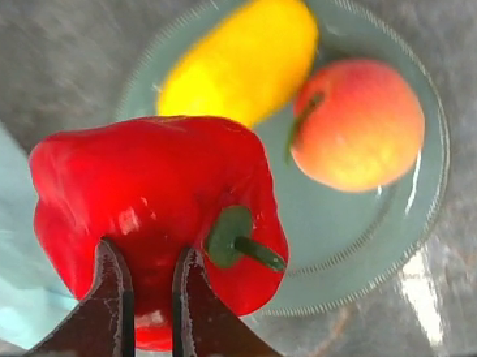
If a ripple spread out evenly in all directions from the camera, which object would it pass first, the mango or the pepper located at <144, 198>?
Answer: The pepper
With left and right reversed by mistake, which of the mango or the pepper located at <144, 198> would be picked as 'the one on the left'?
Answer: The mango
Which of the mango or the pepper located at <144, 198> would come nearer the other if slid leftward in the camera's view?
Answer: The mango
If you faced the camera, which of your ears, left or right, would be nearer to the peach?
Answer: Left
